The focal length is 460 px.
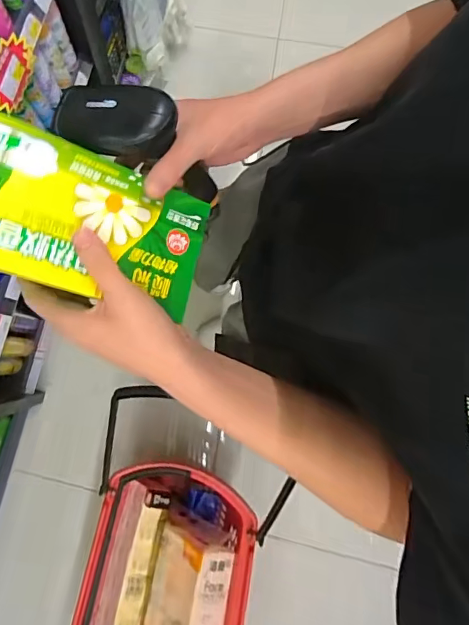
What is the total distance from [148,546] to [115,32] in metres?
1.324

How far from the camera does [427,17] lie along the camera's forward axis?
1.246 ft

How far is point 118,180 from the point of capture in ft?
1.120

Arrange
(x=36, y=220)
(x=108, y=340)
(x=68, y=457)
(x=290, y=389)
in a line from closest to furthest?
(x=36, y=220)
(x=108, y=340)
(x=290, y=389)
(x=68, y=457)

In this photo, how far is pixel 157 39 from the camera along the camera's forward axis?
1176 millimetres

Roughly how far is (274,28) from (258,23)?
0.064 meters

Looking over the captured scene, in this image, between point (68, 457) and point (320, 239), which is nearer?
point (320, 239)

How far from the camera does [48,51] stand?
85.5cm

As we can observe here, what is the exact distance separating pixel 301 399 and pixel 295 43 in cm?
160.6

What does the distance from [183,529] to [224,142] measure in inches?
38.09

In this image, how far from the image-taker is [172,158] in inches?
13.62

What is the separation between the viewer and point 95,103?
32.3 cm

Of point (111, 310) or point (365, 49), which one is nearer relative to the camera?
point (111, 310)

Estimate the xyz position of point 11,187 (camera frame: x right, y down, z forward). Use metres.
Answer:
(-0.158, -0.089, 0.294)

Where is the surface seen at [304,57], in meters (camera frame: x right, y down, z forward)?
(0.283, -1.016, 1.655)

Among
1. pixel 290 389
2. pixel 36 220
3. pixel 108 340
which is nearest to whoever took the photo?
pixel 36 220

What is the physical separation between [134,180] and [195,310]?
3.762 feet

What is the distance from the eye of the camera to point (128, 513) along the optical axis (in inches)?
44.86

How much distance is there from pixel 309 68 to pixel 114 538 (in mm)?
1060

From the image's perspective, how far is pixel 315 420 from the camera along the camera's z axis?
39.3 centimetres

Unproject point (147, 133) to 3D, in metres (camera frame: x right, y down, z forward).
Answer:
(-0.067, -0.139, 0.323)

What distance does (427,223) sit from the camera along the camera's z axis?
32.7 cm
